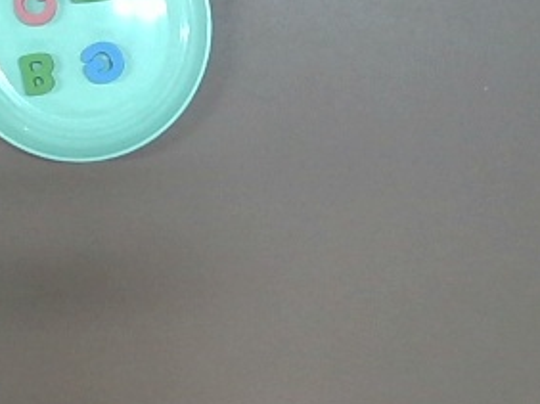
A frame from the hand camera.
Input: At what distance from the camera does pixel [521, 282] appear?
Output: The depth is 63.0cm.
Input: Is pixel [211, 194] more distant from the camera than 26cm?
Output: yes
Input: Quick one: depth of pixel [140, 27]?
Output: Its depth is about 55.2cm.
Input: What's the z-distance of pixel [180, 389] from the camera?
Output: Approximately 61.3cm.
